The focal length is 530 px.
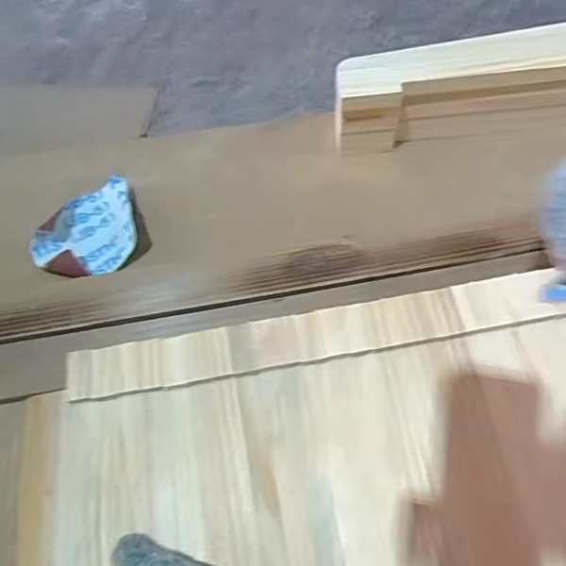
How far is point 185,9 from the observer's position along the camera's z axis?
198.1cm

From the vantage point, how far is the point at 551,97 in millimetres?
497

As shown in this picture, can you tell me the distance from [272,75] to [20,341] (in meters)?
1.483

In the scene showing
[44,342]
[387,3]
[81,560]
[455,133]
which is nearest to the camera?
[81,560]

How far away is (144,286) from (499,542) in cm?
32.0

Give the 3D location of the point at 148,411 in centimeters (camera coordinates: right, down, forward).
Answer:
(-8.7, 8.3, 34.4)

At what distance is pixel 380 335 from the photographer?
0.349 m

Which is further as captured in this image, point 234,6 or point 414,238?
point 234,6

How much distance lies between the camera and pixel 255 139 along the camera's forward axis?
1.788 feet

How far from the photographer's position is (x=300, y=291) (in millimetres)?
446

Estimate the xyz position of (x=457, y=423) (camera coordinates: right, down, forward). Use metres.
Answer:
(0.108, 0.087, 0.332)

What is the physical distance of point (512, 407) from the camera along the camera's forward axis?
330 mm

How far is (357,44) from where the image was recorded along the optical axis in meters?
1.860

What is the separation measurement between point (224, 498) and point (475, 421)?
160 mm

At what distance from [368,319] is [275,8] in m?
2.057

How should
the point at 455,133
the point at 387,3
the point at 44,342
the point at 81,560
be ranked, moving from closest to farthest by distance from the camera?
the point at 81,560 → the point at 44,342 → the point at 455,133 → the point at 387,3

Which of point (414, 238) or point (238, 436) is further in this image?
point (414, 238)

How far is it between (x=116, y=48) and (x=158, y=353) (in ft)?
5.876

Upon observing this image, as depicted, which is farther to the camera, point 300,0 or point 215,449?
point 300,0

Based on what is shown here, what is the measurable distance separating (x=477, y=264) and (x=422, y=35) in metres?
1.699

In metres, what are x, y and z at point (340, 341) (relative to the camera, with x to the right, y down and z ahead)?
(0.037, 0.038, 0.348)

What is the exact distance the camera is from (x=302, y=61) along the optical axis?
1774 millimetres

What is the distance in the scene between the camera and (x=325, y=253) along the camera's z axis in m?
0.461
